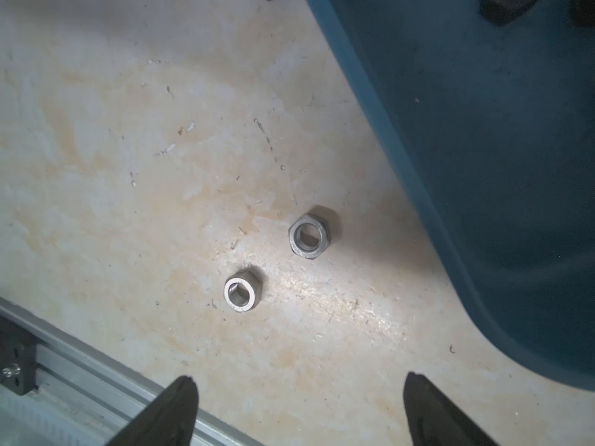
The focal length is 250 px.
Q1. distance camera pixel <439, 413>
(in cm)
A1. Pixel <439, 413> sits about 6.8 cm away.

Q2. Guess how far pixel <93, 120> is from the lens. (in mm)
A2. It's 198 mm away.

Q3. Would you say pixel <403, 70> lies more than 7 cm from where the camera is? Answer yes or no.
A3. Yes.

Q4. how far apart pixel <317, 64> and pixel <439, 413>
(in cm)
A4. About 16.1 cm.

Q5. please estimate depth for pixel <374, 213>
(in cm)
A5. Depth: 15.1 cm.

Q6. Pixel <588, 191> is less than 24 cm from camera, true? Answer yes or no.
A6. Yes.

